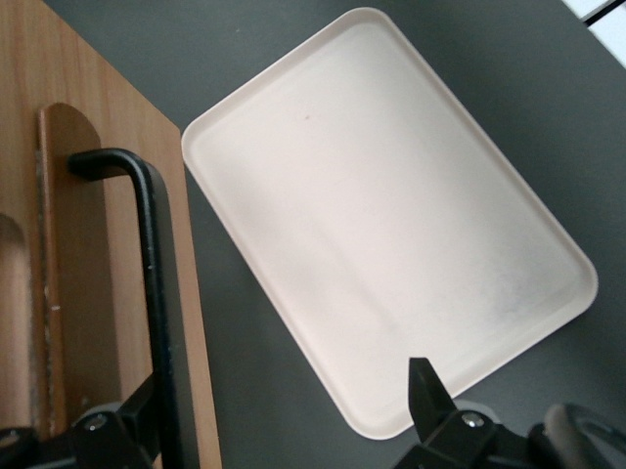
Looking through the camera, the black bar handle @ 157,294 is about 126mm away.
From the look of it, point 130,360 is 154mm from the camera.
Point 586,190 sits 353mm from the camera.
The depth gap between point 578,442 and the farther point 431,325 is 274mm.
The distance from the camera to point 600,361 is 336mm.
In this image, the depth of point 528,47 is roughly 377mm.
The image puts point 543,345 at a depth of 344mm.
